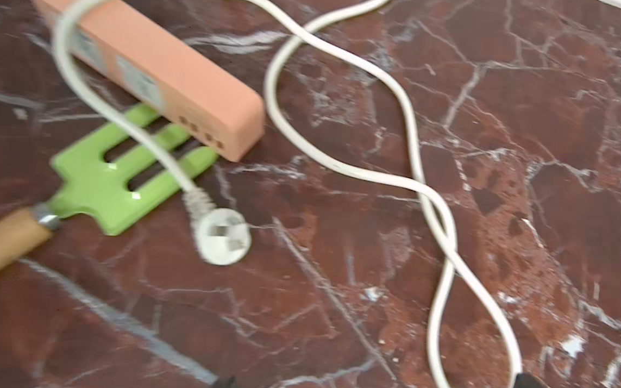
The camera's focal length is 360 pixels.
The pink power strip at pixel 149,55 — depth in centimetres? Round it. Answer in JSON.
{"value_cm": 26}
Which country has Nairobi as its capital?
Nairobi is the capital of Kenya.
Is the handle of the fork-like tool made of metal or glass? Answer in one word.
Wood
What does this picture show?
A pinkish-orange power strip with a long white cord and plug lies beside a green fork-like tool with a wooden handle on a reddish-brown marbled surface.
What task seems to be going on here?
Possibly handling or tidying a power strip
